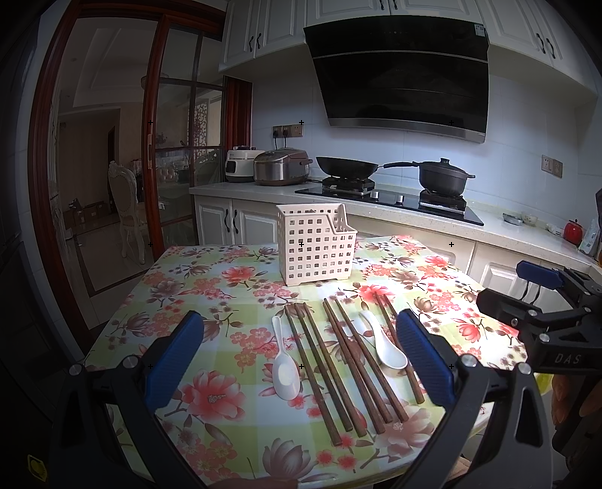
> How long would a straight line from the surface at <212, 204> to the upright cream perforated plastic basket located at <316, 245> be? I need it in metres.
They're about 1.02 metres apart.
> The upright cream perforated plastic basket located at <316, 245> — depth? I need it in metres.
The upright cream perforated plastic basket located at <316, 245> sits about 0.44 metres away.
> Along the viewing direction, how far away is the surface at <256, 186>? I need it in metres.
1.32 metres.
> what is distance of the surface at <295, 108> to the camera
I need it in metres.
Roughly 1.43 metres.
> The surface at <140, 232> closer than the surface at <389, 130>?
No.
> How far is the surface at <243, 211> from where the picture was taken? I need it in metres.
The surface at <243, 211> sits about 1.16 metres away.
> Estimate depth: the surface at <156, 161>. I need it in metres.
About 1.22 metres.
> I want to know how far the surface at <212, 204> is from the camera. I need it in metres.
I'd say 1.28 metres.
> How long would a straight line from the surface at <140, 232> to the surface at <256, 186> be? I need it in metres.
Roughly 1.61 metres in a straight line.
